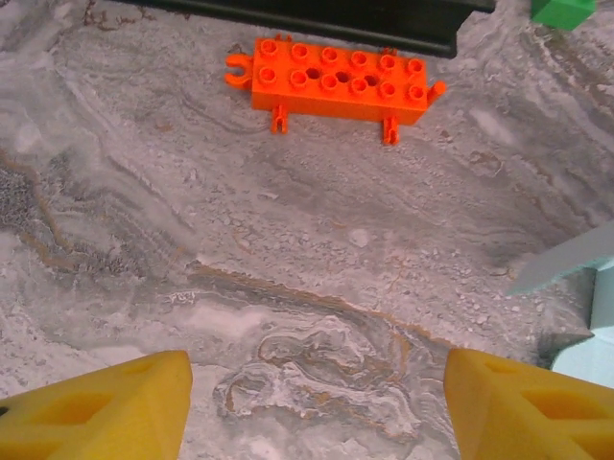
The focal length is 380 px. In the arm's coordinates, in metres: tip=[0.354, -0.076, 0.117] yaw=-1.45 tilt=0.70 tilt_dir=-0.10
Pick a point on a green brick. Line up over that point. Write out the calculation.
Green brick: at (566, 14)
Where the gripper would land: (280, 346)
Error right in the image ≈ 0.183 m
Error up in the image ≈ 0.208 m
Image right, in the arm's axes = (cos(yaw), sin(yaw)) = (cos(-1.45), sin(-1.45)) = (0.121, -0.993)
Image up, in the arm's axes = (-sin(yaw), cos(yaw)) = (0.993, 0.121)
Move = error right × image right + error up × image up = 0.183 × (0.121, -0.993) + 0.208 × (0.993, 0.121) = (0.229, -0.157) m
Target = tip + move = (0.354, -0.076) + (0.229, -0.157) = (0.583, -0.233) m
Length of the move = √(0.229² + (-0.157)²) = 0.278 m
Already lined up (within 0.02 m)? 0.278 ≥ 0.02, so no
